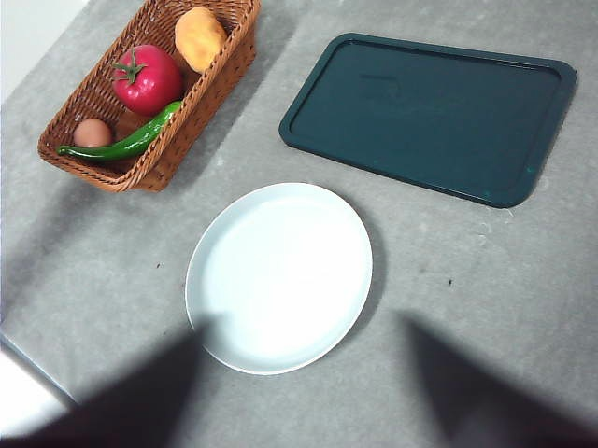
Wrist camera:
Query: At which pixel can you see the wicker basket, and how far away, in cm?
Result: (220, 80), 50.9 cm
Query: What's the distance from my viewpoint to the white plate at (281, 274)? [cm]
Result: The white plate at (281, 274) sits about 40.6 cm away.
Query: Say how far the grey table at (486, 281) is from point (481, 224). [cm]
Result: I'd say 5.2 cm.
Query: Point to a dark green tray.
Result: (434, 112)
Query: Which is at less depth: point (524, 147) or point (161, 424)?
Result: Should be point (161, 424).
